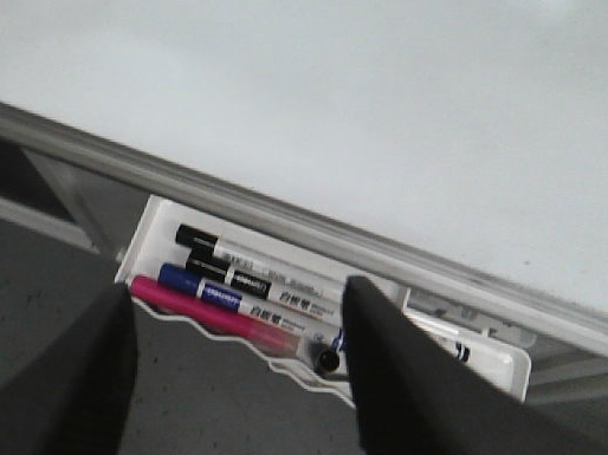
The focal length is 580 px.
Only counting the approach direction, the marker seen at (219, 271) is forward of the fingertip plane by 271 mm.
Horizontally, the marker seen at (219, 271) is offset from the gripper to the left.
